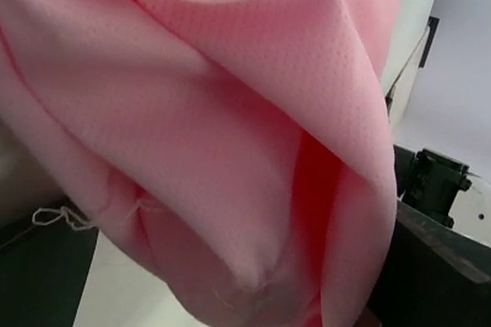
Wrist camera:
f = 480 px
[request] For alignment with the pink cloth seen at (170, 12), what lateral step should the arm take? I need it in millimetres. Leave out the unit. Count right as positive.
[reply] -7
